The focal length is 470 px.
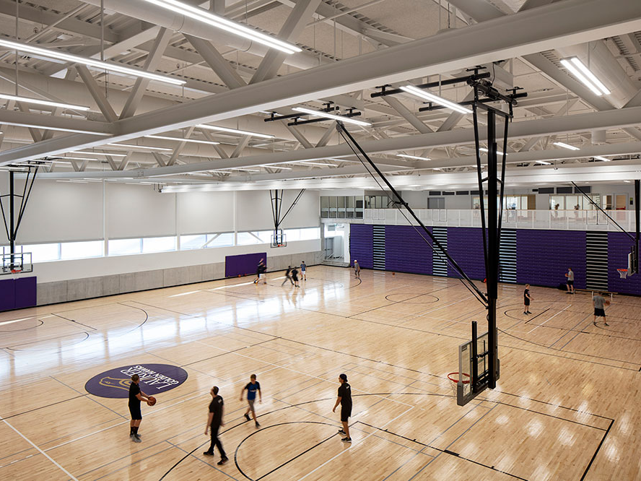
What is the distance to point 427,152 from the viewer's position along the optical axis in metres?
15.9

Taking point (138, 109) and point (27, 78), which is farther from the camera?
point (138, 109)

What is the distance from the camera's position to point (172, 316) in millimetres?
21717

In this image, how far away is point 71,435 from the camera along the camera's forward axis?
10081mm

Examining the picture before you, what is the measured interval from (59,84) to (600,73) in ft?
32.8

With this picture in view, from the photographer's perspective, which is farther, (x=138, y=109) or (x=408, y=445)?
(x=138, y=109)

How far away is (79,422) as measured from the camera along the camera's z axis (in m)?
10.7

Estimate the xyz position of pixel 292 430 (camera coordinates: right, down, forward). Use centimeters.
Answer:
(-61, 415, 1020)

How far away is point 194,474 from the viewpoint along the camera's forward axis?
8.50 meters

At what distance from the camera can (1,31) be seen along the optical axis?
7.48m

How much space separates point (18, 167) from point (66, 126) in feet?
41.9

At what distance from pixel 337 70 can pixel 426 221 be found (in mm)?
29774

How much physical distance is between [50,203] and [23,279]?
13.9ft

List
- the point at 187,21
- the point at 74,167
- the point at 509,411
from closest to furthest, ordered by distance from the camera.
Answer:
the point at 187,21 < the point at 509,411 < the point at 74,167

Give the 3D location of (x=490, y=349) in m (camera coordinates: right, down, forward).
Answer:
(2.38, 1.52, 6.57)

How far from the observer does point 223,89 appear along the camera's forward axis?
10057mm

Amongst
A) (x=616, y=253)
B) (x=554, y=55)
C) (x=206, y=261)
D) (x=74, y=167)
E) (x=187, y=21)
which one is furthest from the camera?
(x=206, y=261)

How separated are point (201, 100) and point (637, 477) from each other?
32.4ft

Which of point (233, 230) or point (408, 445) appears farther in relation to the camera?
point (233, 230)

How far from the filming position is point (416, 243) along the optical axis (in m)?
34.7

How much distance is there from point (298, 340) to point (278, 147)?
8.30 metres

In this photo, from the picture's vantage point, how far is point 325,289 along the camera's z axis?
28507mm

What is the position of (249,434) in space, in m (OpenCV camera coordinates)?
(-1.53, 4.18, 10.05)
